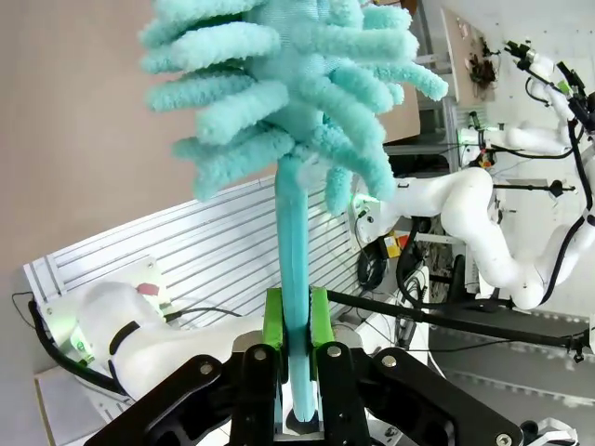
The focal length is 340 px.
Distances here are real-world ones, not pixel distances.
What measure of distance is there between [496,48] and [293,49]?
3.522 metres

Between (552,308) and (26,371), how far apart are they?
14.523 ft

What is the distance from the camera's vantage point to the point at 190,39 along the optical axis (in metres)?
0.072

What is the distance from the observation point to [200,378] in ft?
0.317

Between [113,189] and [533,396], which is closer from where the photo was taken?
[113,189]

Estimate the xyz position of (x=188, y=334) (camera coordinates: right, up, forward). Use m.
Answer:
(-0.141, -0.136, 0.402)

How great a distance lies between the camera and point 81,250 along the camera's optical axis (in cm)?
49.4

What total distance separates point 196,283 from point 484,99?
7.496 feet

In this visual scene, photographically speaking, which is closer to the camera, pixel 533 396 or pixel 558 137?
pixel 558 137

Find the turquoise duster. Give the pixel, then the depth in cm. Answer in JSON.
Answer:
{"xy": [293, 103], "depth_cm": 9.4}

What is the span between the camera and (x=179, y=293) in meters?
0.641

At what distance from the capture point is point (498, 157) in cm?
251.5

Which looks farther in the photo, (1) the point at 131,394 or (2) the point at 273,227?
(2) the point at 273,227

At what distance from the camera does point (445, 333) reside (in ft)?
11.192

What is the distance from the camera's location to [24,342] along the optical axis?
0.937 metres

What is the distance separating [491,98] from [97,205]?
2654 millimetres

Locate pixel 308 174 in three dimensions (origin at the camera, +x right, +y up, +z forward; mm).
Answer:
(3, 16, 102)

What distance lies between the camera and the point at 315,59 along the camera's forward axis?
0.087 metres
